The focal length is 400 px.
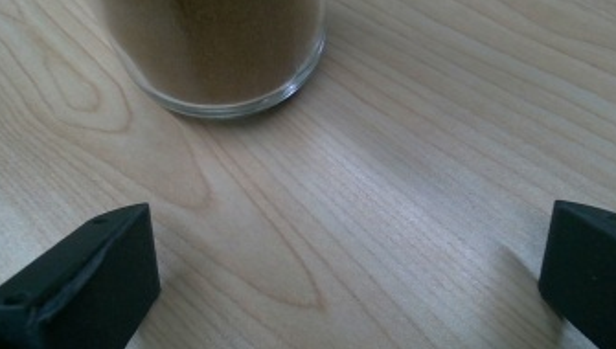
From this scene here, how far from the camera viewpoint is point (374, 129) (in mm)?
150

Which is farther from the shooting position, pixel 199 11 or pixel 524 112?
pixel 524 112

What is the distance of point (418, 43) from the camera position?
17.4cm

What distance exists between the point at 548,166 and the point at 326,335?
99 millimetres

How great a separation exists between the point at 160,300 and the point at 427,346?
79mm

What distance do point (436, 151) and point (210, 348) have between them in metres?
0.100

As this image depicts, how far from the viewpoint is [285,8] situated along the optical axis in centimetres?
12.0

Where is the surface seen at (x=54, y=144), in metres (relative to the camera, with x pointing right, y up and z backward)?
(-0.093, 0.011, -0.147)

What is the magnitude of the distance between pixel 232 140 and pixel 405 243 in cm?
7.1

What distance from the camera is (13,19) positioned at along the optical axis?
18.2 centimetres

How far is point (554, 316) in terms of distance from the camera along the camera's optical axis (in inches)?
4.56

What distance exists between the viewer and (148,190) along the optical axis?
0.450 feet

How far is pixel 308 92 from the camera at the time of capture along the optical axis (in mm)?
159

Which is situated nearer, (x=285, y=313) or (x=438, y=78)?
(x=285, y=313)

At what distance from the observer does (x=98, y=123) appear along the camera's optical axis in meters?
0.152

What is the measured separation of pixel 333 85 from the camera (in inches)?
6.35

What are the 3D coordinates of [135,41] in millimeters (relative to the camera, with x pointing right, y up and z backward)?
(-51, 39, -119)

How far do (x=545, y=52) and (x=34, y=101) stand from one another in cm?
21.1

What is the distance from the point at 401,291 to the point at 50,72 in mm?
161

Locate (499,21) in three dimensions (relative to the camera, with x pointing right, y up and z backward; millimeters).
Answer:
(86, 69, -181)

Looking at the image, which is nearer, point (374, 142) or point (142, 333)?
point (142, 333)
